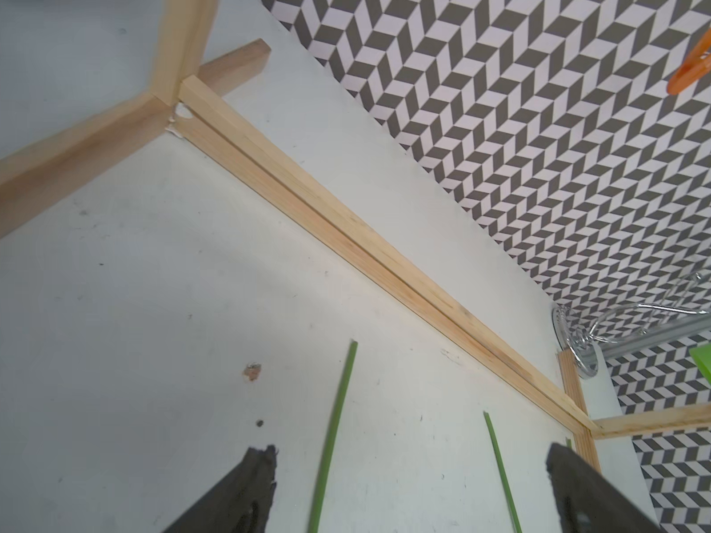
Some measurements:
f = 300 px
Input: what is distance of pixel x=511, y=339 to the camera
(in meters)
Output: 0.425 m
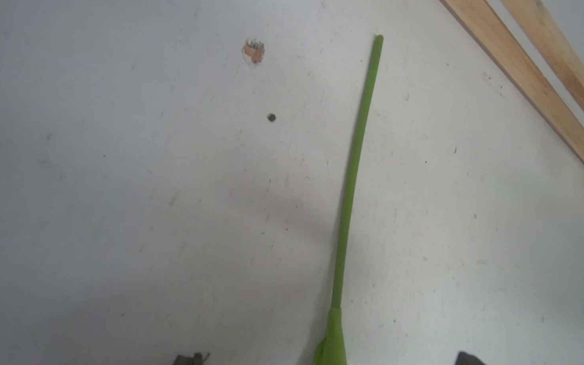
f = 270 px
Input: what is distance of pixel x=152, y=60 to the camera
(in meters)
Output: 0.116 m
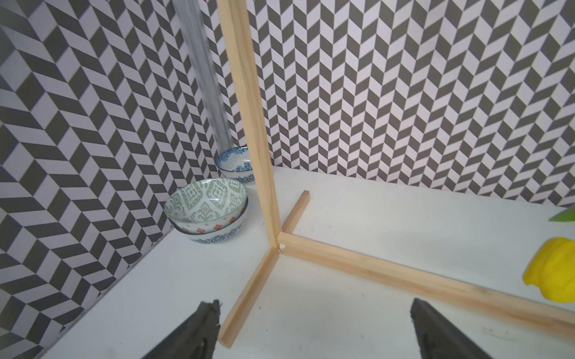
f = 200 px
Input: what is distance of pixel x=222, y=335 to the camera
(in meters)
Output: 0.233 m
